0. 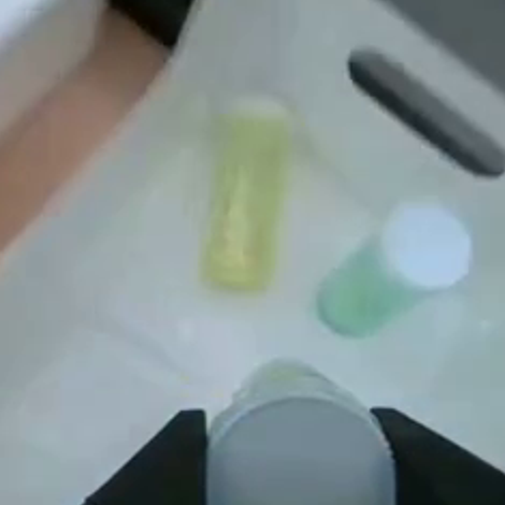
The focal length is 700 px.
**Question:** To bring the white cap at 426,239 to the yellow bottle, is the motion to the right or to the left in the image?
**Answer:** left

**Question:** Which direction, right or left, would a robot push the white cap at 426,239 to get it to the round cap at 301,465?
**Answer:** left

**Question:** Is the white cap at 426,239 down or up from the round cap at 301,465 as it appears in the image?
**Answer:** up

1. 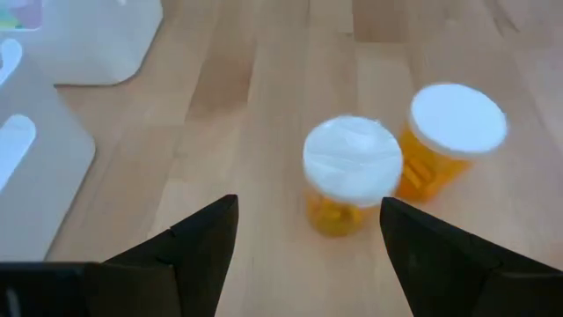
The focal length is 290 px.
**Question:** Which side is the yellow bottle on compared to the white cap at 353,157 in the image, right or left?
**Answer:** right

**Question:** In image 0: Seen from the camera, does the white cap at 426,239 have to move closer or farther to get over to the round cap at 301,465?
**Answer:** closer

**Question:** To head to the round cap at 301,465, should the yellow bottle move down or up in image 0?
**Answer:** down

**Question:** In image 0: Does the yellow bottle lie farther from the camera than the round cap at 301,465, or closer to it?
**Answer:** farther

